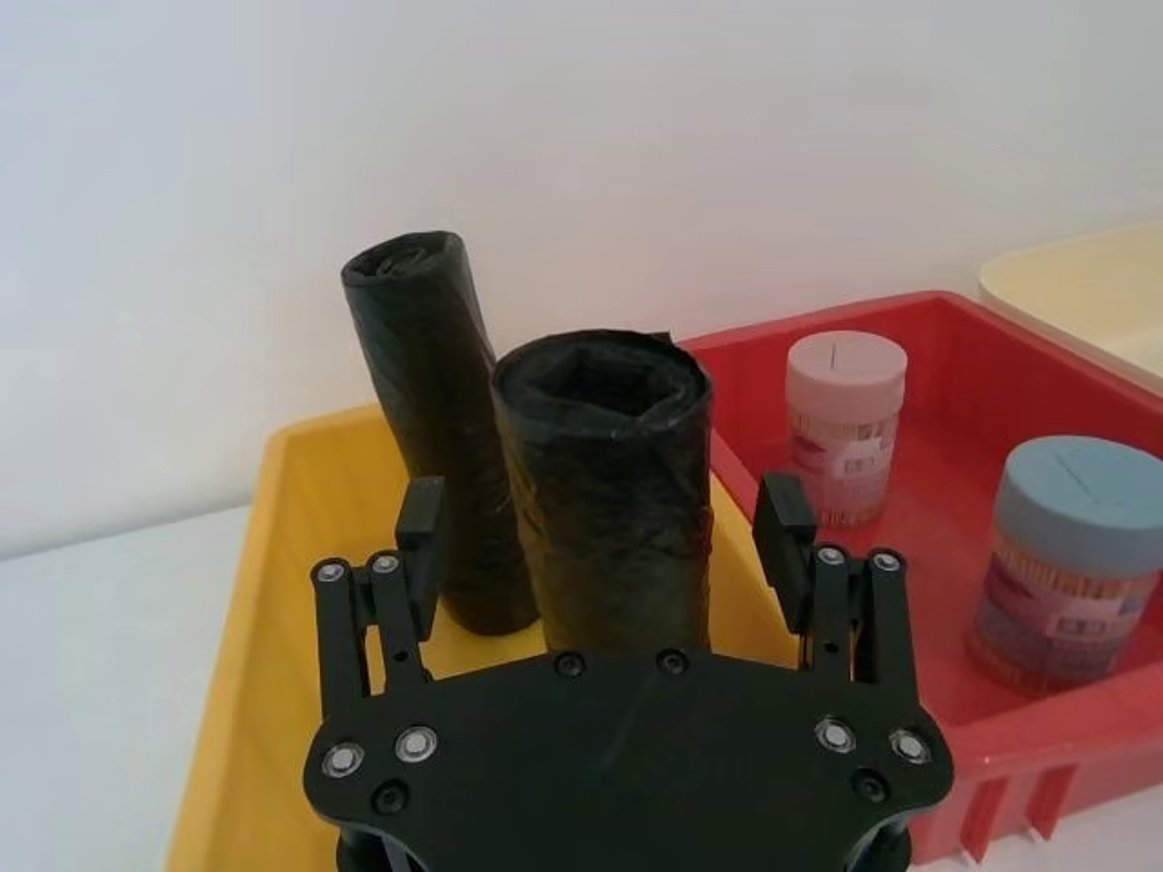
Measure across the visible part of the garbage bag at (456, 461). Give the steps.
Physical size ≈ 17.2 cm
Endpoints: (396, 239), (503, 632)
Size in the image = √((503 - 396)² + (632 - 239)²) = 407 px
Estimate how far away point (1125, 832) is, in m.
0.228
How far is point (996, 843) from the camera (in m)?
0.226
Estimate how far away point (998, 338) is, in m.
0.362
